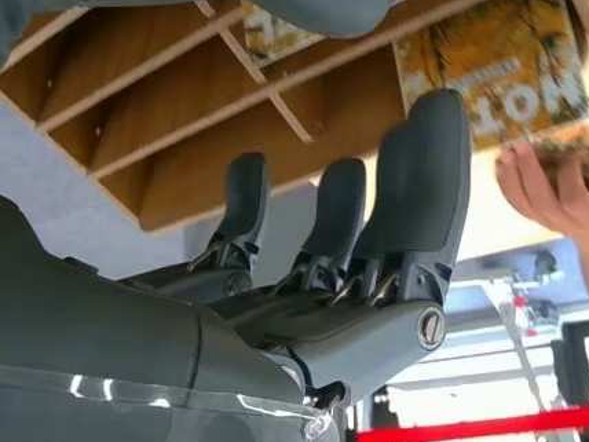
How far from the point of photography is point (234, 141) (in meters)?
0.237

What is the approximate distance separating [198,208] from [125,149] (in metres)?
0.034

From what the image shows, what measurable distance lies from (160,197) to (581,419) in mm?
1139

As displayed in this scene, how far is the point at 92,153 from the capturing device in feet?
0.811

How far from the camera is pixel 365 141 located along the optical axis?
19.7cm

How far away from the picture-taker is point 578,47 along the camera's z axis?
15.7cm

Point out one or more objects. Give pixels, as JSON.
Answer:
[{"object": "box", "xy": [215, 117]}]

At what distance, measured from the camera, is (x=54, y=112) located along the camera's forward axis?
0.742 ft

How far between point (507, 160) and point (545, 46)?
0.296 meters

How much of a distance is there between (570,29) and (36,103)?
0.182 metres

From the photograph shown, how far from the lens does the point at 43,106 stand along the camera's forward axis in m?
0.233

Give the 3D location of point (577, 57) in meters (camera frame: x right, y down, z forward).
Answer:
(0.075, -0.043, 0.152)

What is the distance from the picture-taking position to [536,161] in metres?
0.426

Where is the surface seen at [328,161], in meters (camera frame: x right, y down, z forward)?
(0.012, -0.020, 0.202)

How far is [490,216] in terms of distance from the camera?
22.04 inches
